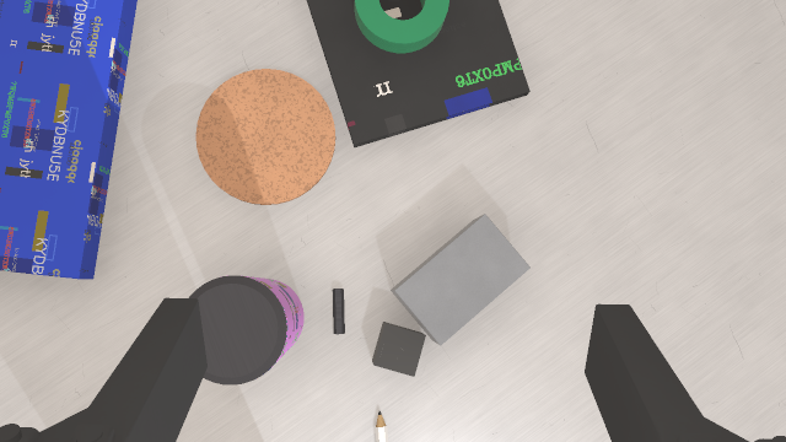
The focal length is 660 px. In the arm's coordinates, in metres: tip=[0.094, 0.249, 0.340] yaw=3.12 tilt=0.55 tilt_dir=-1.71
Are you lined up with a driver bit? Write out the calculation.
Driver bit: pixel (338, 311)
Going straight down, the gripper lands at: (365, 306)
Error right in the picture ≈ -0.019 m
Error up in the picture ≈ -0.003 m
Picture right, in the arm's axes = (cos(yaw), sin(yaw)) = (cos(3.12), sin(3.12)) = (-1.000, 0.022)
Picture up, in the arm's axes = (-sin(yaw), cos(yaw)) = (-0.022, -1.000)
Move = error right * picture right + error up * picture up = -0.019 * (-1.000, 0.022) + (-0.003) * (-0.022, -1.000) = (0.019, 0.003) m
New position = tip + move = (0.094, 0.249) + (0.019, 0.003) = (0.113, 0.252) m
Distance to move = sqrt(0.019^2 + 0.003^2) = 0.019 m
Lined up (within 0.02 m)? 0.019 < 0.02, so yes
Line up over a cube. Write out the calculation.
Cube: pixel (398, 349)
Going straight down, the gripper lands at: (365, 306)
Error right in the picture ≈ 0.021 m
Error up in the picture ≈ -0.027 m
Picture right, in the arm's axes = (cos(yaw), sin(yaw)) = (cos(3.12), sin(3.12)) = (-1.000, 0.022)
Picture up, in the arm's axes = (-sin(yaw), cos(yaw)) = (-0.022, -1.000)
Move = error right * picture right + error up * picture up = 0.021 * (-1.000, 0.022) + (-0.027) * (-0.022, -1.000) = (-0.020, 0.027) m
New position = tip + move = (0.094, 0.249) + (-0.020, 0.027) = (0.074, 0.276) m
Distance to move = sqrt((-0.020)^2 + 0.027^2) = 0.034 m
Lined up already (within 0.02 m)? 0.034 >= 0.02, so no
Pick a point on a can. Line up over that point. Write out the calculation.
Can: pixel (247, 325)
Going straight down, the gripper lands at: (365, 306)
Error right in the picture ≈ -0.061 m
Error up in the picture ≈ -0.006 m
Picture right, in the arm's axes = (cos(yaw), sin(yaw)) = (cos(3.12), sin(3.12)) = (-1.000, 0.022)
Picture up, in the arm's axes = (-sin(yaw), cos(yaw)) = (-0.022, -1.000)
Move = error right * picture right + error up * picture up = -0.061 * (-1.000, 0.022) + (-0.006) * (-0.022, -1.000) = (0.061, 0.005) m
New position = tip + move = (0.094, 0.249) + (0.061, 0.005) = (0.155, 0.254) m
Distance to move = sqrt(0.061^2 + 0.005^2) = 0.061 m
Lined up already (within 0.02 m)? 0.061 >= 0.02, so no
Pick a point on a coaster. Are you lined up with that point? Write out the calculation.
Coaster: pixel (265, 136)
Going straight down, the gripper lands at: (365, 306)
Error right in the picture ≈ -0.073 m
Error up in the picture ≈ 0.116 m
Picture right, in the arm's axes = (cos(yaw), sin(yaw)) = (cos(3.12), sin(3.12)) = (-1.000, 0.022)
Picture up, in the arm's axes = (-sin(yaw), cos(yaw)) = (-0.022, -1.000)
Move = error right * picture right + error up * picture up = -0.073 * (-1.000, 0.022) + 0.116 * (-0.022, -1.000) = (0.070, -0.118) m
New position = tip + move = (0.094, 0.249) + (0.070, -0.118) = (0.164, 0.131) m
Distance to move = sqrt(0.070^2 + (-0.118)^2) = 0.137 m
Lined up (within 0.02 m)? 0.137 >= 0.02, so no
